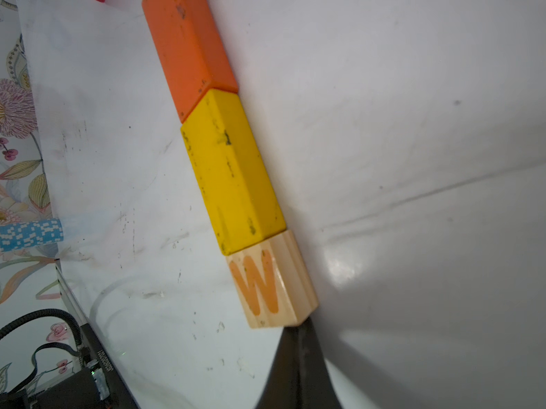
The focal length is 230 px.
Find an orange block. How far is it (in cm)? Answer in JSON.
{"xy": [181, 22], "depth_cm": 8.9}
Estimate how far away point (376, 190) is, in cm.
7.1
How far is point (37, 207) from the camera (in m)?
0.454
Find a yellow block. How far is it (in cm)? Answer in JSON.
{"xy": [227, 162], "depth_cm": 8.5}
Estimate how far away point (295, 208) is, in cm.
9.0
